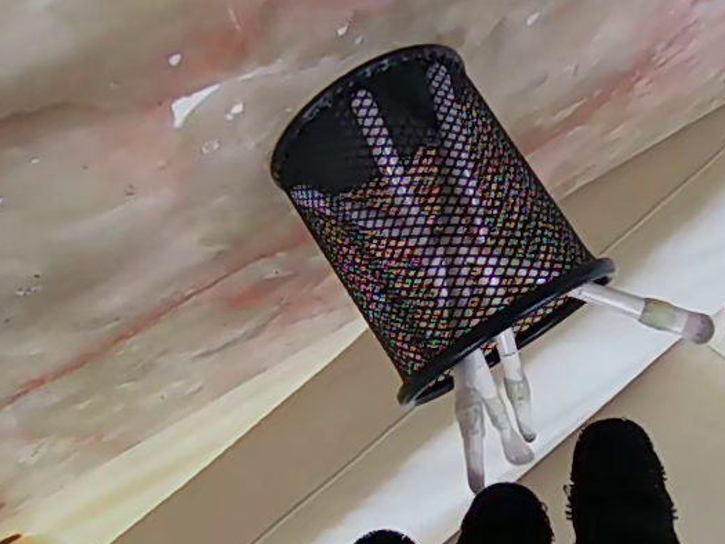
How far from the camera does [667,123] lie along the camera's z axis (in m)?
0.53

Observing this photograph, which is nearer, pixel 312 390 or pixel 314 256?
pixel 314 256

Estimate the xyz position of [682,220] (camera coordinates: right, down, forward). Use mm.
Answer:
(237, -39, 534)

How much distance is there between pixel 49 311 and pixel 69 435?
0.15m

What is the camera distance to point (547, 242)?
0.25 m

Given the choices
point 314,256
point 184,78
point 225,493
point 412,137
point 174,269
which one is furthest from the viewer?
point 225,493

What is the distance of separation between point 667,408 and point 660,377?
22mm

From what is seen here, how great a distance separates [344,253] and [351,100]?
0.169 ft

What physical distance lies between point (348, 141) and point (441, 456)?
9.23 inches

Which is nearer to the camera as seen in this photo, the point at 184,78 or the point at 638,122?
the point at 184,78

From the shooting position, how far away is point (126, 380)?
39.1 cm

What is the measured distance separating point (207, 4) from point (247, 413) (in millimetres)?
343

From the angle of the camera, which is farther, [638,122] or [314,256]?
[638,122]

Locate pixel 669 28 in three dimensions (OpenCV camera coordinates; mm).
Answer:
(155, -123, 375)

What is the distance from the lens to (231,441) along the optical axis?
0.49 m

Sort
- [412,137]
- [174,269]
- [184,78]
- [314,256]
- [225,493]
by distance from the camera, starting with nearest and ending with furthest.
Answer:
[184,78]
[412,137]
[174,269]
[314,256]
[225,493]

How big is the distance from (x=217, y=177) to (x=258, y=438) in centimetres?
25.5

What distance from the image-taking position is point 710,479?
0.47 m

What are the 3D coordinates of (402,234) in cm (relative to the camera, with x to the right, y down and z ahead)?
(1.4, -1.2, 25.6)

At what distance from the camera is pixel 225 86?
0.23 metres

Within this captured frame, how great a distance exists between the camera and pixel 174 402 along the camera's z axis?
455 mm

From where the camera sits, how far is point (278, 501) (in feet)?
1.48

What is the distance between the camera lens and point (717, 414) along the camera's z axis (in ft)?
1.60
